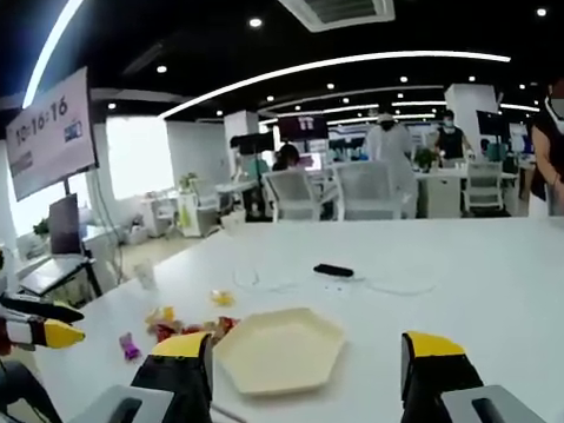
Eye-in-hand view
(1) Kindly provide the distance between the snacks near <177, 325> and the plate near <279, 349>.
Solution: Around 245 mm, point to point.
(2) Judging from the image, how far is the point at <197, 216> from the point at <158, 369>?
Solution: roughly 4181 mm
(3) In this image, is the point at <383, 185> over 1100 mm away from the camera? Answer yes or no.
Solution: Yes
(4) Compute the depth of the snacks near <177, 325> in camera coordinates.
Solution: 476 mm.
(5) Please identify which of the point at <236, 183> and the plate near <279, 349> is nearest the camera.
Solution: The plate near <279, 349>, I think.
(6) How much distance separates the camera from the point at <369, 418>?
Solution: The camera is 219 mm from the point at <369, 418>.
